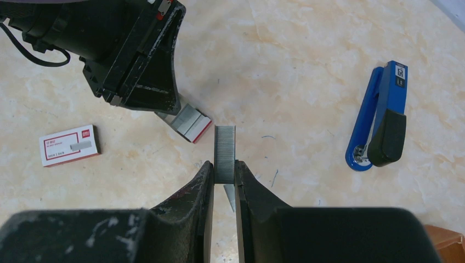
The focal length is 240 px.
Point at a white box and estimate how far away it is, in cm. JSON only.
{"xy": [70, 145], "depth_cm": 29.8}
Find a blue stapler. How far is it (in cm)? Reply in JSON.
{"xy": [383, 104], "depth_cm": 28.8}
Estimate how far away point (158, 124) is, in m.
0.319
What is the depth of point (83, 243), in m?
0.030
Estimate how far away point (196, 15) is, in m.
0.348
